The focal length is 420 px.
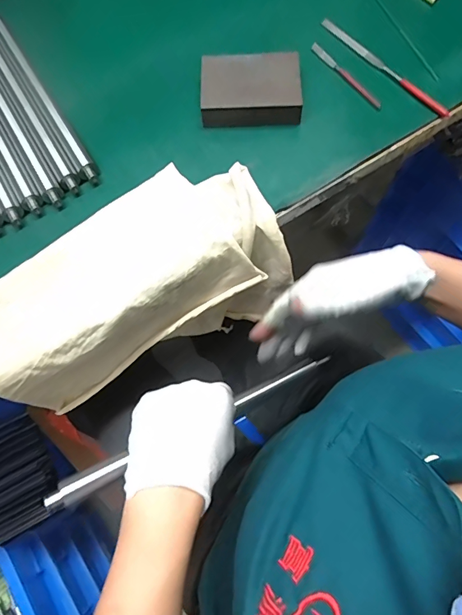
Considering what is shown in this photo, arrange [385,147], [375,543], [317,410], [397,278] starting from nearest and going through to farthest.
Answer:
[375,543] → [317,410] → [397,278] → [385,147]

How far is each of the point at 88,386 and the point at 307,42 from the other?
1.431 ft

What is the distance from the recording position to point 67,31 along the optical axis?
0.505 meters

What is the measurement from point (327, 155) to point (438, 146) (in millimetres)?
342

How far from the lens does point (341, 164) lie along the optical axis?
0.404 metres

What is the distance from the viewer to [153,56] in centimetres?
50.8

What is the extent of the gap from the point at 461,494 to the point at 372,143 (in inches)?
12.99

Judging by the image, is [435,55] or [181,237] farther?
[435,55]

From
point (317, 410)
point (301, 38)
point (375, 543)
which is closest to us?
point (375, 543)

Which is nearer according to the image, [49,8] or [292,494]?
[292,494]

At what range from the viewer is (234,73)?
413 millimetres

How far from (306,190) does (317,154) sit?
0.155 ft

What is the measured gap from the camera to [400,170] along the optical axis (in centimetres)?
73.3

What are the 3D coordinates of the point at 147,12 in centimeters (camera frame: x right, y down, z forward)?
(-10.5, -37.2, 53.0)

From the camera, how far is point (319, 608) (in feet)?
0.617

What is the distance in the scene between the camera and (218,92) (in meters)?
0.408

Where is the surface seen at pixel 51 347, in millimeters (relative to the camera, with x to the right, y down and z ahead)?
(-149, 33, 350)

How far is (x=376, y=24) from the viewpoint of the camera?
0.465 meters

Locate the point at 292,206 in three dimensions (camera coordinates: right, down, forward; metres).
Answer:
(0.057, -0.093, 0.390)

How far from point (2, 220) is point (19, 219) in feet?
0.047

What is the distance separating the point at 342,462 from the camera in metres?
0.236

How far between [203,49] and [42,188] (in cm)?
26.6
